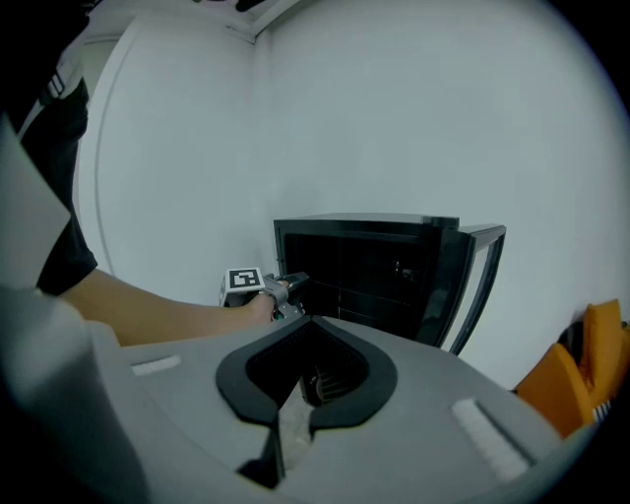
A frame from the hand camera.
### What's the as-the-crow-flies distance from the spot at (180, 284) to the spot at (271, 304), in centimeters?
80.4 cm

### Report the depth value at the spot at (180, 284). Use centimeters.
I'd say 65.2 cm.

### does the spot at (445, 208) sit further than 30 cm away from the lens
Yes

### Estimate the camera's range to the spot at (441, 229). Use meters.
0.164 m from the camera.

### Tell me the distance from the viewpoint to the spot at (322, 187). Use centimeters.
Looks like 70.0 cm.

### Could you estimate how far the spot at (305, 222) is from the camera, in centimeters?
About 32.8 cm.

